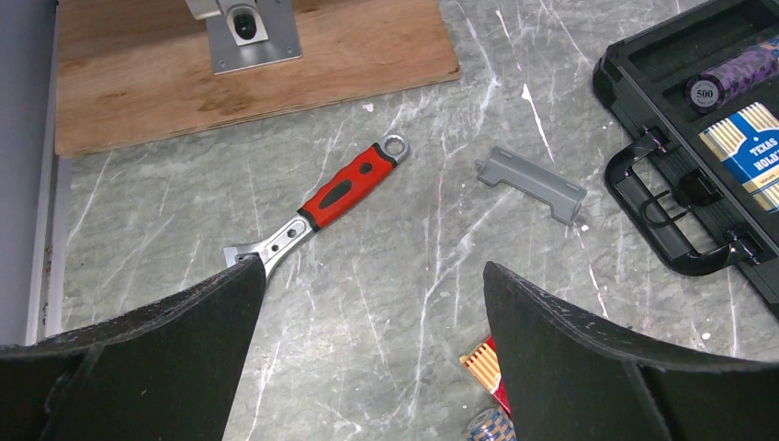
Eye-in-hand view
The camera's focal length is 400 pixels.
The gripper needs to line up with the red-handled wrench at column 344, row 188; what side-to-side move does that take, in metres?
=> 0.039 m left
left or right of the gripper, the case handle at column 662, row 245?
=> Right
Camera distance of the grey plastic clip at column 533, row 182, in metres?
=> 0.402 m
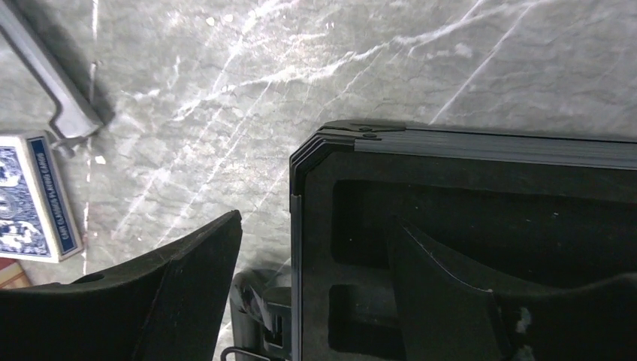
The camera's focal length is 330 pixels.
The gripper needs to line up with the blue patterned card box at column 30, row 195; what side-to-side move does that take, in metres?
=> 0.189 m left
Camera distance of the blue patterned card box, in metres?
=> 0.213 m
